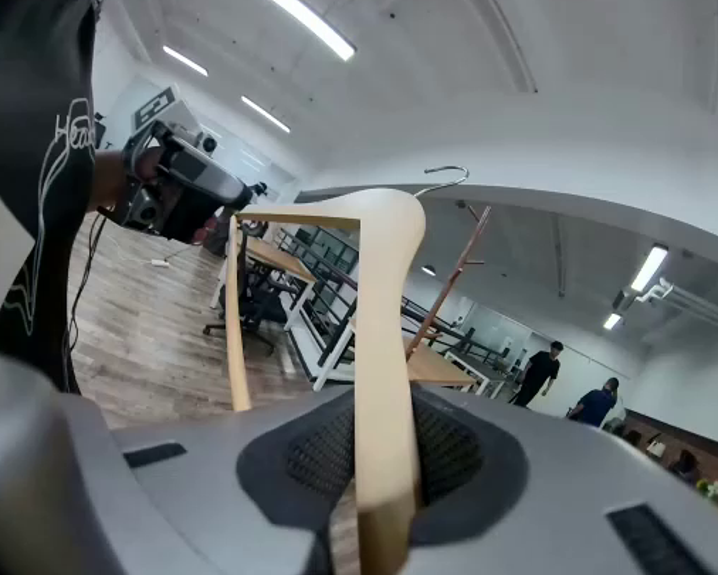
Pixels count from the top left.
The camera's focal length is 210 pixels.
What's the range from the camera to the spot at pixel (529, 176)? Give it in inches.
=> It's 41.3 in away.
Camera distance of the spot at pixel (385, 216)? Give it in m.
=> Somewhere near 0.134 m.
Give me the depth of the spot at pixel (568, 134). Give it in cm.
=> 87.3 cm, roughly.
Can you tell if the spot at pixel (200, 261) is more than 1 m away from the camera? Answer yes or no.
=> Yes.
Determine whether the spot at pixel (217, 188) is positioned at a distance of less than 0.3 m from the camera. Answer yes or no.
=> Yes.
